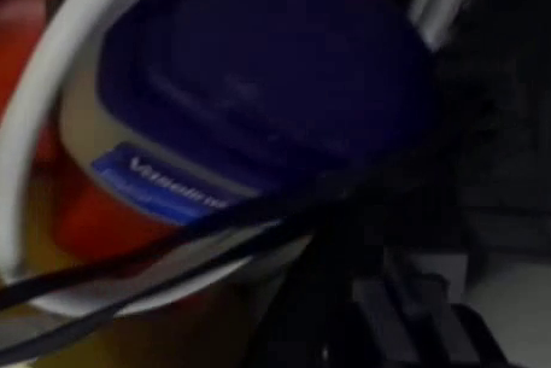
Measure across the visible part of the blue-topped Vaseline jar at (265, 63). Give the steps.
Actual size ≈ 7.7 cm
Opposite edges: (61, 132), (405, 17)
Size in pixels = √((405 − 61)² + (132 − 17)²) = 363 px
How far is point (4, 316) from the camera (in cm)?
16.3
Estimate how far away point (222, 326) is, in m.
0.282
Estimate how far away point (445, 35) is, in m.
0.183
